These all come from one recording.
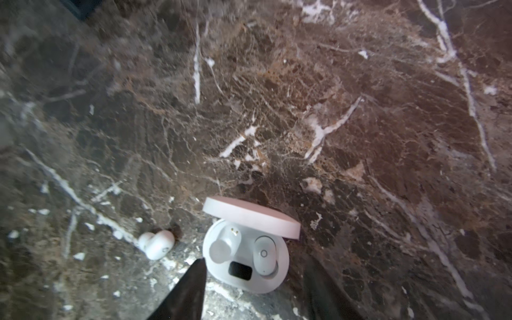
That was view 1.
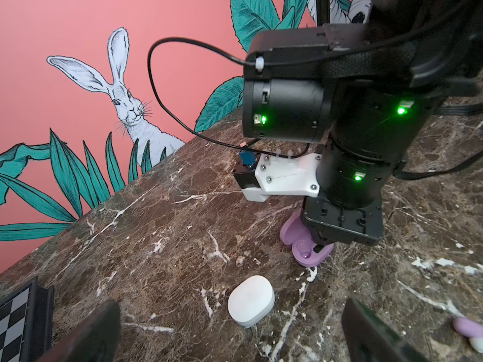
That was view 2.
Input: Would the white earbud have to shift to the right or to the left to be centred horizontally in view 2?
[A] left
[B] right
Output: [A]
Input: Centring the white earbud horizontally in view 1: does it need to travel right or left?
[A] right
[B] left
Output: [A]
